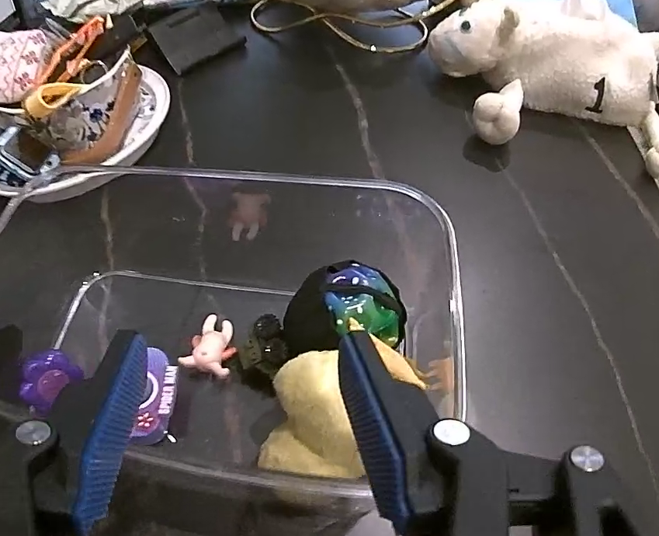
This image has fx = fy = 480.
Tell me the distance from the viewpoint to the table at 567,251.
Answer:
Depth: 33.5 cm.
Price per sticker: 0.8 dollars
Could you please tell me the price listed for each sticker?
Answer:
0.8 dollars
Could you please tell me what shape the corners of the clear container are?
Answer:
The corners of the clear container are rounded.
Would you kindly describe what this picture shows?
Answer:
A gripper with blue-padded jaws is held over a clear container of small toys on a dark, veined surface, with a white stuffed animal and a bowl of assorted items nearby.
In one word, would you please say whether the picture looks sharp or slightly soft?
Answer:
Soft
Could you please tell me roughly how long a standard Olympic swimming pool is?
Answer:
A standard Olympic swimming pool is 50 metres long.
